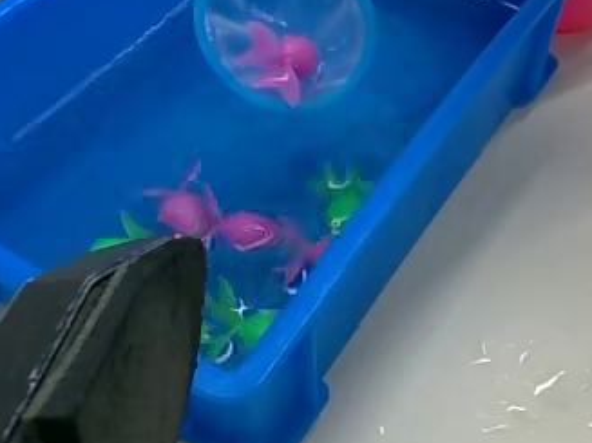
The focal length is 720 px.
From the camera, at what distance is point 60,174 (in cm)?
33.8

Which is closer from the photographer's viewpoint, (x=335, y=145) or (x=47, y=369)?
(x=47, y=369)

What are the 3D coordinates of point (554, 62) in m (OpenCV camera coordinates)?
(0.146, -0.091, 0.397)

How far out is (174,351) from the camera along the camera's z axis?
0.087 metres

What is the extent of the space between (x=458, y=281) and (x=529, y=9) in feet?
0.405

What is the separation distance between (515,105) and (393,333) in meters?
0.156

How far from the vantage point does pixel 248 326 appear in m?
0.289

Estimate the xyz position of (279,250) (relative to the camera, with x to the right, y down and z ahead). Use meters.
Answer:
(-0.007, 0.012, 0.312)

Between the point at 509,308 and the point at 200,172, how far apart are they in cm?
15.3

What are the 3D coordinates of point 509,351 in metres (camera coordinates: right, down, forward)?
(0.090, 0.054, 0.293)

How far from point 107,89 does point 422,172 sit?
16.5 cm

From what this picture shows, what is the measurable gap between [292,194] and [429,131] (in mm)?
82

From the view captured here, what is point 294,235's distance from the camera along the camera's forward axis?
12.51 inches

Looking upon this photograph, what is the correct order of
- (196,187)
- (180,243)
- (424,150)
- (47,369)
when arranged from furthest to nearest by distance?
(196,187) > (424,150) > (180,243) > (47,369)

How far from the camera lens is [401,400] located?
28.1 cm

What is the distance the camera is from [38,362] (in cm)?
6.5

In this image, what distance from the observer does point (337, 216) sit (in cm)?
32.3

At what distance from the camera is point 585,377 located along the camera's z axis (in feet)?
0.932

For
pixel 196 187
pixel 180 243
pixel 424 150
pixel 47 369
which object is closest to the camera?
pixel 47 369

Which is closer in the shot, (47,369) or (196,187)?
(47,369)

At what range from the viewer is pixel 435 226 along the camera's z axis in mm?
333

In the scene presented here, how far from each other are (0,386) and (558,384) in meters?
0.262

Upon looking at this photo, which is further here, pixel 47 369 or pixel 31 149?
pixel 31 149
